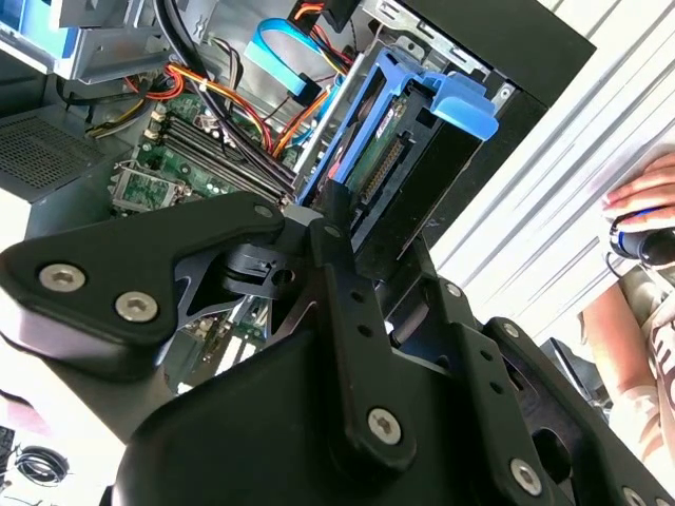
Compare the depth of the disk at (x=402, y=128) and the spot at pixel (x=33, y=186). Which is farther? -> The spot at pixel (x=33, y=186).
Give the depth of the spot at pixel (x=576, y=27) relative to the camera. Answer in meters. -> ~0.359 meters.
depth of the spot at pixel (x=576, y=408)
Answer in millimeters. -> ~94 millimeters.
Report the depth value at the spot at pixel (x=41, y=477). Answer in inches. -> ~78.7 inches.
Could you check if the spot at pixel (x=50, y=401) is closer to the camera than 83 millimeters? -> Yes.
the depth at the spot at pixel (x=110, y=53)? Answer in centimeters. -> ~28.5 centimeters.
